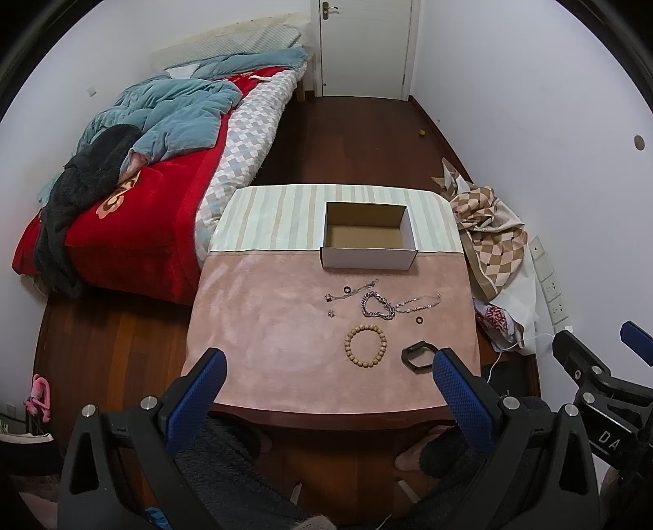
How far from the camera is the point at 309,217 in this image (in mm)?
578

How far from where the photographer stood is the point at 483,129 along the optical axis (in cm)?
99.1

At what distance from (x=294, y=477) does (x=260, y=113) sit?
1393mm

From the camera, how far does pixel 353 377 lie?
0.40m

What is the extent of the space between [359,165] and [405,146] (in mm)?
442

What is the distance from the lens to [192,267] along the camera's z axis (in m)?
0.58

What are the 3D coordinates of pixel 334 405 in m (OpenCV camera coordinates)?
(0.009, 0.213, 0.374)

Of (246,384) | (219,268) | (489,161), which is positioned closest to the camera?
(246,384)

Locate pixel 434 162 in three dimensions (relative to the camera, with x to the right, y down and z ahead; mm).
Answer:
(706, -757, 1435)

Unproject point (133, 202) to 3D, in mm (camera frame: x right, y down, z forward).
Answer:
(-584, -223, 557)

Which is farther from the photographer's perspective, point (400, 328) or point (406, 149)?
point (406, 149)

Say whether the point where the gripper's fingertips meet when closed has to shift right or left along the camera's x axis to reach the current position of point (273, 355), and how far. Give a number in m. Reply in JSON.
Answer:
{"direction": "left", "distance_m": 0.097}

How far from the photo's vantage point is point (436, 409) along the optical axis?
1.200 ft

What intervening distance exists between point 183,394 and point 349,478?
0.84 meters

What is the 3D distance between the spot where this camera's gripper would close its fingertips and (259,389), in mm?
323

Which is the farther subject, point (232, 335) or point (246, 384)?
point (232, 335)

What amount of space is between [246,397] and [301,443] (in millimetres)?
469

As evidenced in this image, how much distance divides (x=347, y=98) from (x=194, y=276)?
7.611ft

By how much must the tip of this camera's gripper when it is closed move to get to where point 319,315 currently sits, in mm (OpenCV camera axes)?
(-16, 37, 328)

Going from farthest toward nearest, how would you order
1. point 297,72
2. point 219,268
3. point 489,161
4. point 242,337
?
1. point 297,72
2. point 489,161
3. point 219,268
4. point 242,337

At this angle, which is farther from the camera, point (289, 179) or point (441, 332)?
point (289, 179)

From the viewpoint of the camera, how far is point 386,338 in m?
0.43

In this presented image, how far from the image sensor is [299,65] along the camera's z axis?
1338mm

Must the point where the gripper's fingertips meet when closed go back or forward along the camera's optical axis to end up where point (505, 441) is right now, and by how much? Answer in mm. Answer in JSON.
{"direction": "back", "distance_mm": 84}

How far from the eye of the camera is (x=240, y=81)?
43.80 inches

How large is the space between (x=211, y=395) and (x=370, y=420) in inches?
14.30

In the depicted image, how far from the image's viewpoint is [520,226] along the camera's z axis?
2.441 ft
